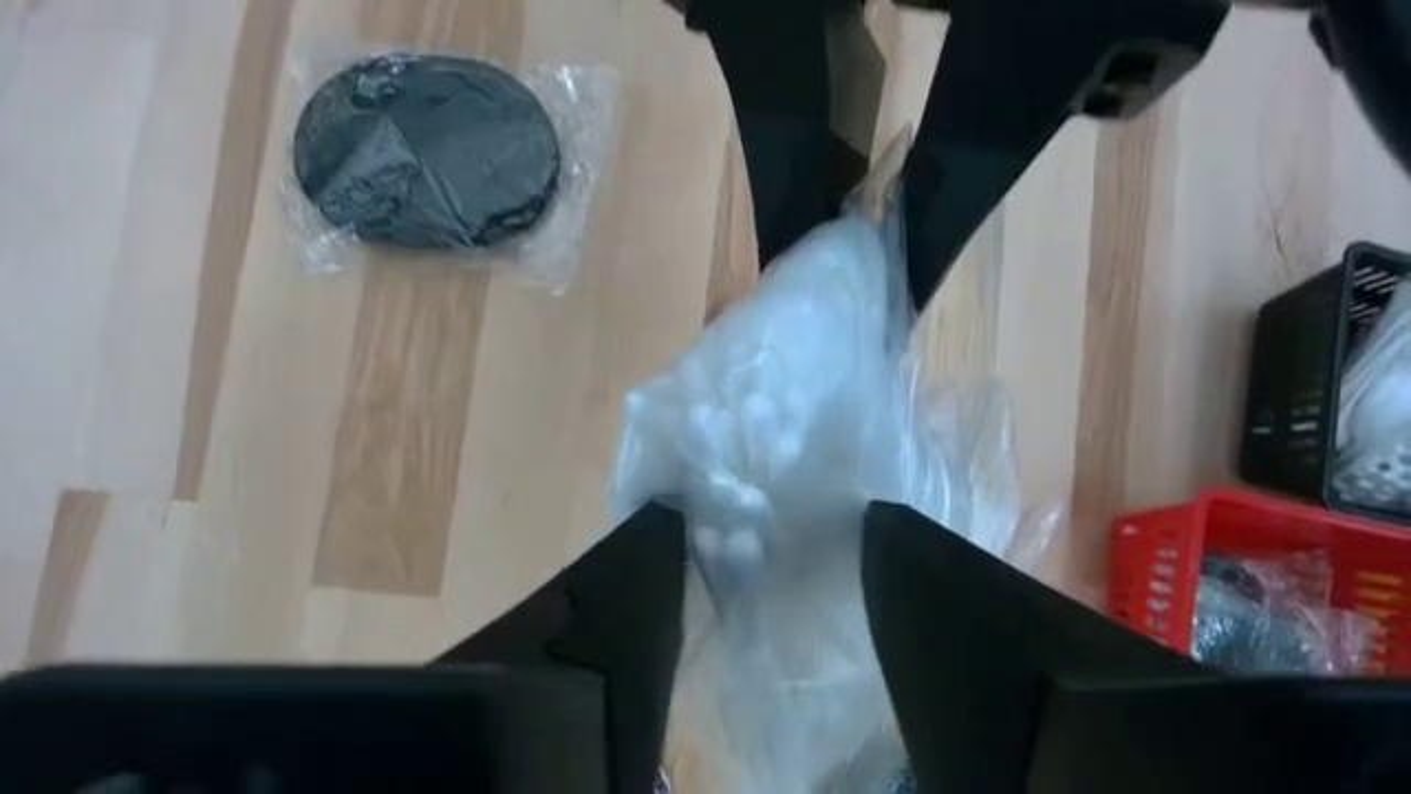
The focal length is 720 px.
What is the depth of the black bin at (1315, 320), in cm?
30.9
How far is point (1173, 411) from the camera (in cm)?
33.1
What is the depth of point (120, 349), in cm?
25.8
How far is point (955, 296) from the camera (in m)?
0.32
